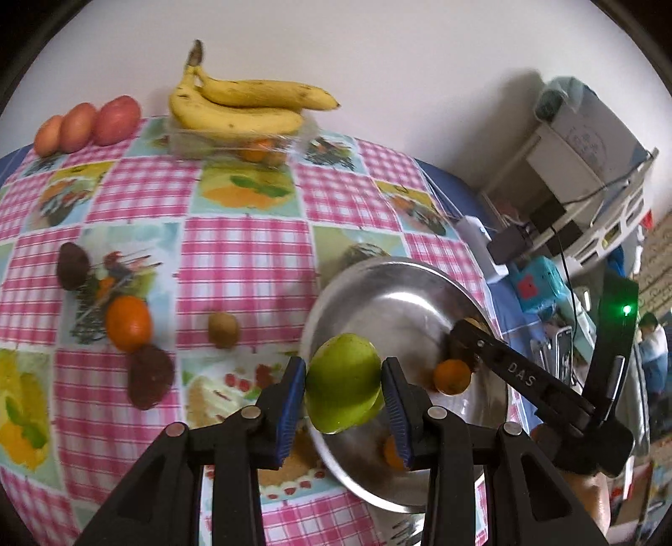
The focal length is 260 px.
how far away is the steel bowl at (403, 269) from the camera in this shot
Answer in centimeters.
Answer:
That's 24.7 centimeters.
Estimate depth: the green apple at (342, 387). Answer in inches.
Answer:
I'd say 4.3 inches.
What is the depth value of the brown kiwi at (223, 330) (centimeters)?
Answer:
Estimated at 16.5 centimeters.
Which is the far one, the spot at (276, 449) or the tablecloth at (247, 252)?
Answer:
the tablecloth at (247, 252)
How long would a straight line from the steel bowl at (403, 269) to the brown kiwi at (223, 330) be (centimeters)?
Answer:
I'd say 17.2 centimeters.
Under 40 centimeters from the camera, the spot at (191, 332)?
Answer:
yes
